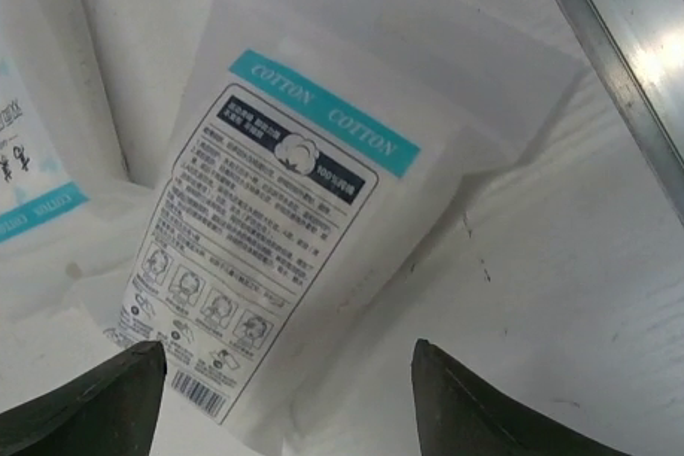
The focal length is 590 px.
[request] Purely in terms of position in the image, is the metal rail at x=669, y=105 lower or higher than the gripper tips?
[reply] higher
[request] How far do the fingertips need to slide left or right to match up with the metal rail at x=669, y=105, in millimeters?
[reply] right by 105 mm
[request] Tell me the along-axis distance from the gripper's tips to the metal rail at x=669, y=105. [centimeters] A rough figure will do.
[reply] approx. 6 cm
